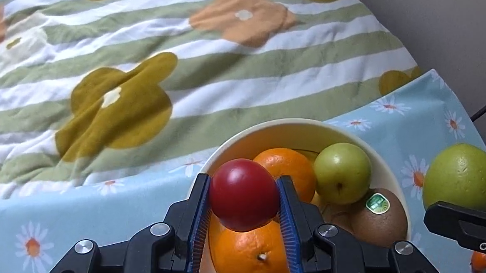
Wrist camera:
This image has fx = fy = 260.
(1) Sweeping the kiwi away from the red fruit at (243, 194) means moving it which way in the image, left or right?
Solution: Right
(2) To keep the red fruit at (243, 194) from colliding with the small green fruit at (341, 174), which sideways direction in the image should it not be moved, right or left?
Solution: Right
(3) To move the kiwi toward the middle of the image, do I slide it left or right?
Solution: Left
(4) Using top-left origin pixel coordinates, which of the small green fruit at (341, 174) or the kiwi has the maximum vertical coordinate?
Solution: The kiwi
